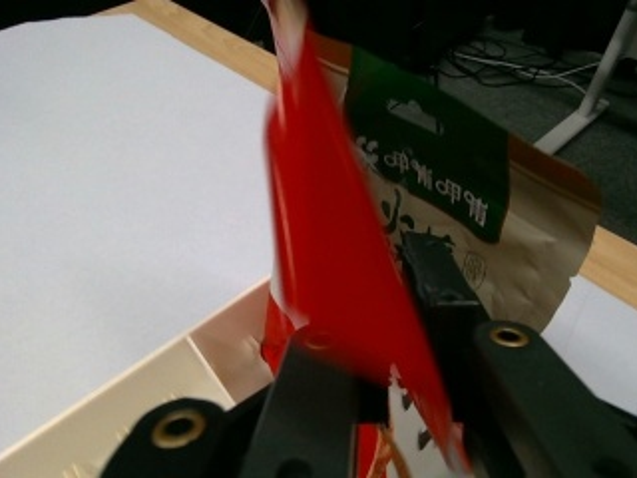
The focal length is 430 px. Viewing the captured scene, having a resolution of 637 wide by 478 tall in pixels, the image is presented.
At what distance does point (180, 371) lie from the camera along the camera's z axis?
22.6 centimetres

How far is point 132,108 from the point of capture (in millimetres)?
443

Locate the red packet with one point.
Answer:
(331, 247)

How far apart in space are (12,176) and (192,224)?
0.564 ft

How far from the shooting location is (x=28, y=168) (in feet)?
1.280

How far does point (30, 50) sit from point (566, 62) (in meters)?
1.893

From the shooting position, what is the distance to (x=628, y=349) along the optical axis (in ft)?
0.835

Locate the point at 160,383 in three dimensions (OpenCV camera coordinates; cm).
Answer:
(-7.8, 7.2, 22.1)

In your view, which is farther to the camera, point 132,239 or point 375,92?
point 132,239

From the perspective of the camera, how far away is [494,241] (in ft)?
0.415

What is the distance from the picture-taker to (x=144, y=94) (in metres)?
0.458

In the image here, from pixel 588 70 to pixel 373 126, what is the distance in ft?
6.413

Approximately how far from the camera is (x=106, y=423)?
21.2cm

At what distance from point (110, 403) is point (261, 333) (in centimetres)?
8.1

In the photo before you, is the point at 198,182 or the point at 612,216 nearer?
the point at 198,182

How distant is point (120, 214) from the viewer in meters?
0.349

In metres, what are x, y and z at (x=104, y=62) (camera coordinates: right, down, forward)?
(-0.239, -0.198, 0.505)

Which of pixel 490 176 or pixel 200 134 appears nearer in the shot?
pixel 490 176

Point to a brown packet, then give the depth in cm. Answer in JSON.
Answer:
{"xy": [518, 228], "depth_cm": 12.7}
